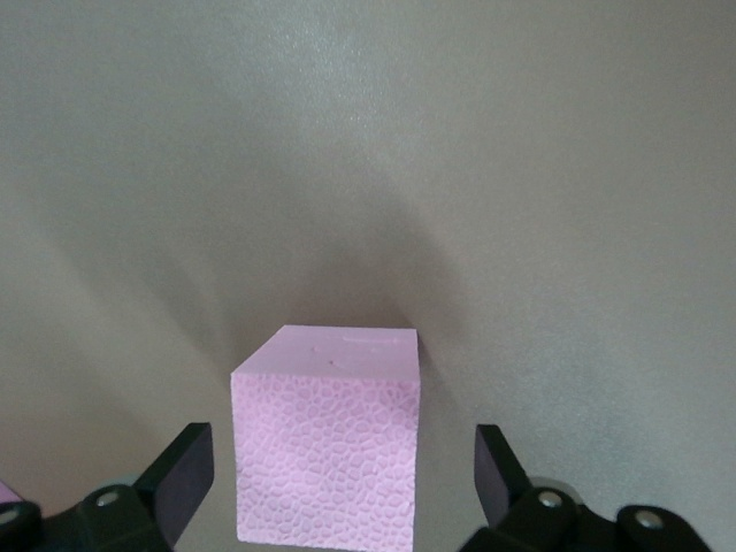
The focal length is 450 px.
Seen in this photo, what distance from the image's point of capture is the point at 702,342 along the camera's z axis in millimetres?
188

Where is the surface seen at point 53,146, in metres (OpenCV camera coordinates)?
(-0.144, -0.061, 0.199)

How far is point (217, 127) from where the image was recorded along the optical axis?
192mm

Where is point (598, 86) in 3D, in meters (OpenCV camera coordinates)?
(0.091, -0.078, 0.178)

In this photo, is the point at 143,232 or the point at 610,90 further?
the point at 143,232

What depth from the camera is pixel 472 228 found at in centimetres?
18.9

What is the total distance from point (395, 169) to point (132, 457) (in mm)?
187

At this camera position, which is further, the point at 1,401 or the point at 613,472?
the point at 1,401

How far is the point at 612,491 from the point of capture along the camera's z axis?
0.658ft

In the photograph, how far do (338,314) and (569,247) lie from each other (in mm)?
103

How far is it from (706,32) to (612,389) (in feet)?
0.484

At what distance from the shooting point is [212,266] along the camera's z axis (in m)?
0.201

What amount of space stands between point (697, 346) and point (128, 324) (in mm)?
255

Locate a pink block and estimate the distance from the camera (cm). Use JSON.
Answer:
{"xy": [327, 443], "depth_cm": 14.1}

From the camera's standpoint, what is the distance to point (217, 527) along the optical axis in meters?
0.220

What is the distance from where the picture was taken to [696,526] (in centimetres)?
20.0

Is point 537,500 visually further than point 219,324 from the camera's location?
No

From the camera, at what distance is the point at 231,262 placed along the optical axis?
0.656 feet
